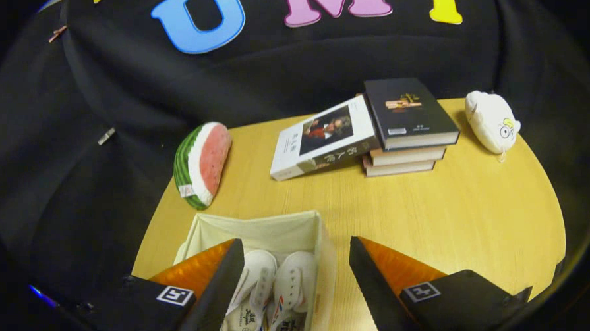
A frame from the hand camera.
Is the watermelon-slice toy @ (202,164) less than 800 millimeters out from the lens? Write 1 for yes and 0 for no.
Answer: 1
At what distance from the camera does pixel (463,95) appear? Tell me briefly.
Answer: Maybe 668 millimeters.
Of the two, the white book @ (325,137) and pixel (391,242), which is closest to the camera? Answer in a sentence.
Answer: It's pixel (391,242).
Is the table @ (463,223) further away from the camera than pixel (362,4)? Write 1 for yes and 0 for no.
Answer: 0
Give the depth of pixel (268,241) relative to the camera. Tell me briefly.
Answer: 328 millimeters, roughly.
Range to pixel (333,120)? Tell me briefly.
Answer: Somewhere near 500 millimeters.
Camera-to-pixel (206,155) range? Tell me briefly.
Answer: 527 millimeters, roughly.
